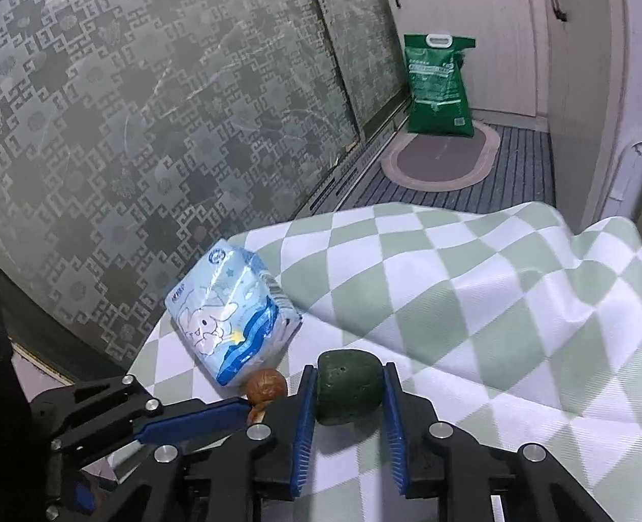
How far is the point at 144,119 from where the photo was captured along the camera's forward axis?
405 millimetres

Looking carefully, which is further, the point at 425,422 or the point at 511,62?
the point at 511,62

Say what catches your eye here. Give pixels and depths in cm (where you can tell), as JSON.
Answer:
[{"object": "green-and-white checked cloth", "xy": [477, 335], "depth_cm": 11.8}, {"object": "oval mat", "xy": [437, 159], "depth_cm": 98.4}, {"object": "green sack", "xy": [437, 83], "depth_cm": 96.8}, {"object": "patterned glass door", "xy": [145, 126]}]

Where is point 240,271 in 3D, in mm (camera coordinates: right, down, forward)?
(-46, 5, 172)

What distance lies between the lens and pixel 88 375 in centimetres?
36.9

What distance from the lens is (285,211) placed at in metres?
0.742

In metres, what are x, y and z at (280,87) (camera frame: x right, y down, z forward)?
(-0.098, -0.398, 0.631)

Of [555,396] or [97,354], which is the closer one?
[555,396]

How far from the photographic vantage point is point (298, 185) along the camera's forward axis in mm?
760

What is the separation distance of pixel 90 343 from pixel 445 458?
526 mm

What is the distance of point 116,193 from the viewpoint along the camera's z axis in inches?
15.73

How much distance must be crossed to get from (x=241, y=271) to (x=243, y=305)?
0.84 inches

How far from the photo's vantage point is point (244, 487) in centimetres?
5.7

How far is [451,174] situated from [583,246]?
862 mm

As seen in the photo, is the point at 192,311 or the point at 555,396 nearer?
the point at 555,396

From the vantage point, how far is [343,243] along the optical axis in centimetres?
18.0

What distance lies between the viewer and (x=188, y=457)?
6.9 cm

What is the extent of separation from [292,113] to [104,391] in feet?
2.296
